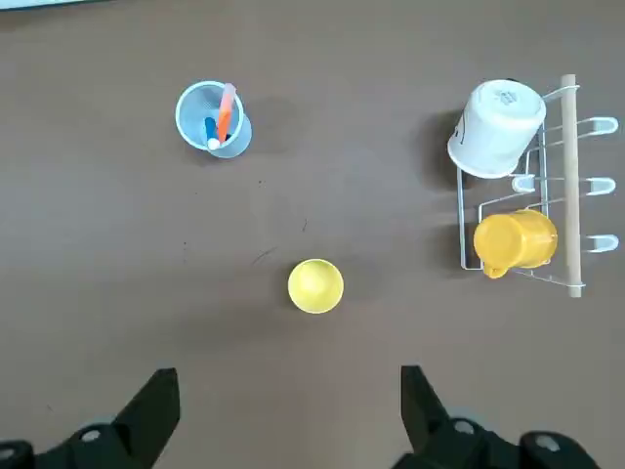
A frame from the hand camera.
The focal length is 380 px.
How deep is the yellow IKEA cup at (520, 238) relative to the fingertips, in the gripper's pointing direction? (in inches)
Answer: Roughly 11.1 inches.
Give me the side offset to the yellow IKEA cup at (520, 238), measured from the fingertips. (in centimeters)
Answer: 24.5 centimeters right.
